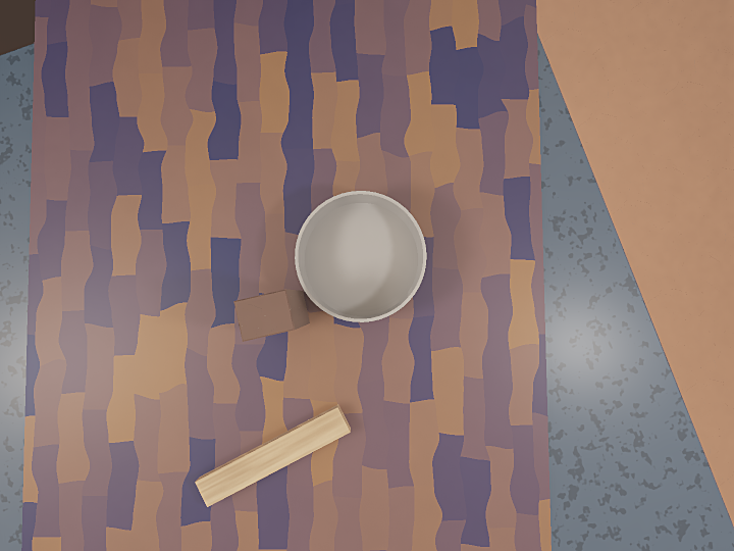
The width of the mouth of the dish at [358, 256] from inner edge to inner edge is 0.089 m.
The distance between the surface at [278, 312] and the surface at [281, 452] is 0.124 m.
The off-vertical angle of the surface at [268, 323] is 90 degrees.
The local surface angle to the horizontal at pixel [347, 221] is 0 degrees.
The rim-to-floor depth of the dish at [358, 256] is 0.027 m.
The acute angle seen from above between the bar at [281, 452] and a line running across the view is 27 degrees.
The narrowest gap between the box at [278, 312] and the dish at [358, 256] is 0.005 m.
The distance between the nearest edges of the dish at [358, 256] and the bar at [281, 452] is 0.067 m.
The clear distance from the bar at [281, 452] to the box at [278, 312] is 0.066 m.
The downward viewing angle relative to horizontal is 87 degrees.
